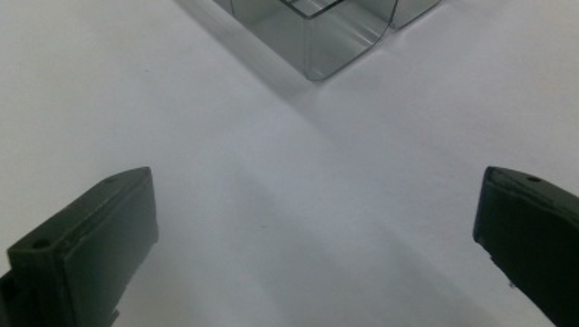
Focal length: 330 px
So is point (263, 58) further from the camera than 27 cm, would you say?
Answer:
no
Nearer to camera: point (540, 225), or the box near (321, 22)?
Answer:
point (540, 225)
Find the distance between point (260, 255) and the camera. (Unit: centimeters)
Answer:
approximately 13.0 cm
